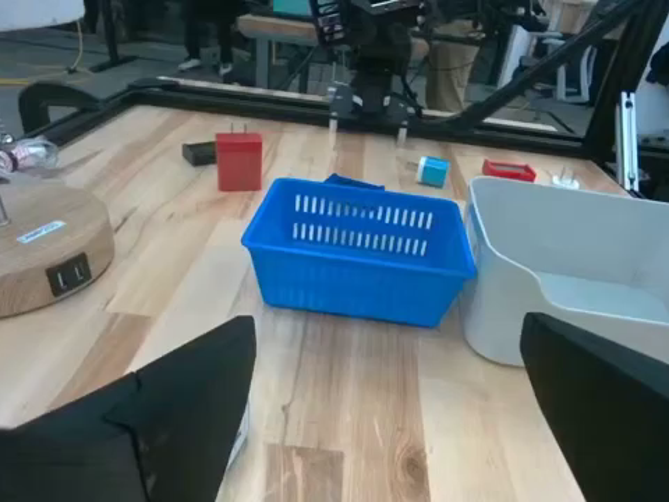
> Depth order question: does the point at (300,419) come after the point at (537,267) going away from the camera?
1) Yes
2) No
2
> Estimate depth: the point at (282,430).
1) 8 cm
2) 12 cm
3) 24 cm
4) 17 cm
3
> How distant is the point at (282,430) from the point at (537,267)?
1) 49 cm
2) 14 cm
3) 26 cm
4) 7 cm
3
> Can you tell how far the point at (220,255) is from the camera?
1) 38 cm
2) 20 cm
1
